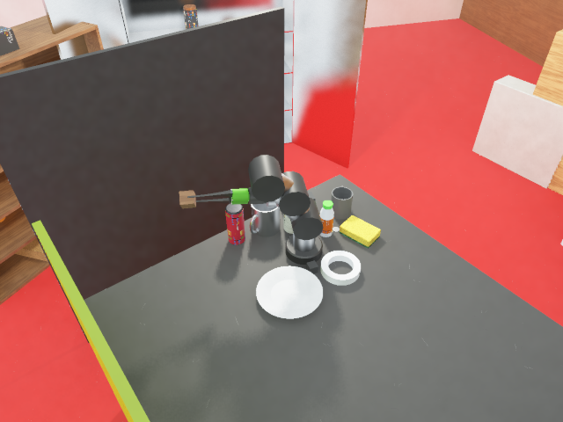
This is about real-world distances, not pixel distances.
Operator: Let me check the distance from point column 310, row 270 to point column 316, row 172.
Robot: approximately 1.50 metres
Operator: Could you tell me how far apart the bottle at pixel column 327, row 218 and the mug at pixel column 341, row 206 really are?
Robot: approximately 0.10 metres
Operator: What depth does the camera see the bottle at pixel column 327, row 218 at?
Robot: approximately 1.40 metres
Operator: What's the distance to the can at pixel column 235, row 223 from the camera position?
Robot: approximately 1.36 metres
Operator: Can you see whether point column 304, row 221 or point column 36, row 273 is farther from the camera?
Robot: point column 36, row 273
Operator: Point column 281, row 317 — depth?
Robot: approximately 1.19 metres
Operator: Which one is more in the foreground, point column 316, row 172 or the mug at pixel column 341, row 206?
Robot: the mug at pixel column 341, row 206
